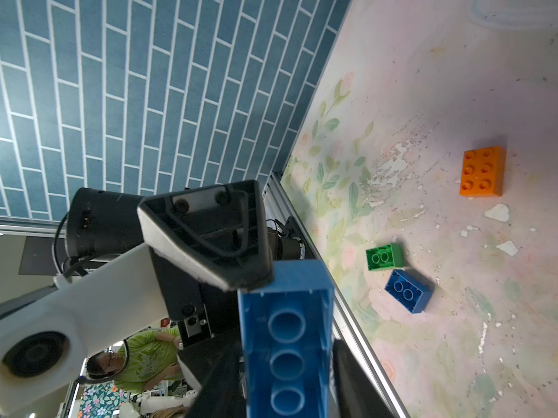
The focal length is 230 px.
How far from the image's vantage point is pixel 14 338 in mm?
93

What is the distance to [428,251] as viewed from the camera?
0.312 metres

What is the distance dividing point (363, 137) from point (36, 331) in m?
0.463

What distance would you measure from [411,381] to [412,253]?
6.24 inches

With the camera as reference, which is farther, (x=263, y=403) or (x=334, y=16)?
(x=334, y=16)

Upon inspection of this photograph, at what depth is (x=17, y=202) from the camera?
0.611 meters

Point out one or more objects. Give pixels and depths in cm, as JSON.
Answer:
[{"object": "orange brick", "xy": [483, 171], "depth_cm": 25.4}]

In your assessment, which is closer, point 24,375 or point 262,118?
point 24,375

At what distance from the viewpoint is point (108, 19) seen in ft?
1.536

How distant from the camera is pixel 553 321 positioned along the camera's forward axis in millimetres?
207

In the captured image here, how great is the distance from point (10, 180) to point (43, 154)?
11.1cm

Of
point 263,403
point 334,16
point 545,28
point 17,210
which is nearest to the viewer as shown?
point 263,403

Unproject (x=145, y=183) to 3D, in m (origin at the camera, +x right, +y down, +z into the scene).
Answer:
(-0.376, -0.067, 0.669)

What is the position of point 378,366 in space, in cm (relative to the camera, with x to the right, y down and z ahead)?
(15.3, 22.5, 35.1)

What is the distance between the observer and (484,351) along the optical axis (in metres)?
0.245

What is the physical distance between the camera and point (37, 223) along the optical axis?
0.649m

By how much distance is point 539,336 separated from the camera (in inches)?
8.38

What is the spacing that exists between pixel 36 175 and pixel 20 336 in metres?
0.708
